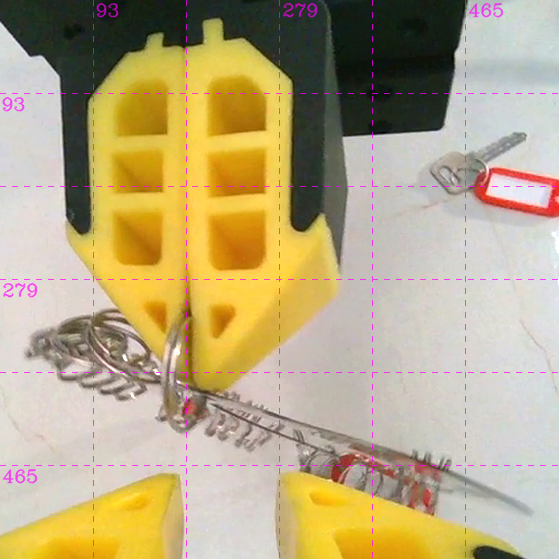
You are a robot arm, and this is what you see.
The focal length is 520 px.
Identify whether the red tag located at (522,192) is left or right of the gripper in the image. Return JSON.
{"result": "right"}

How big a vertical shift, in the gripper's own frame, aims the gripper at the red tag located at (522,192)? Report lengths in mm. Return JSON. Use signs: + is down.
{"down_mm": -7}

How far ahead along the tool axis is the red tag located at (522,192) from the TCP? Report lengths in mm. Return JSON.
{"result_mm": 204}

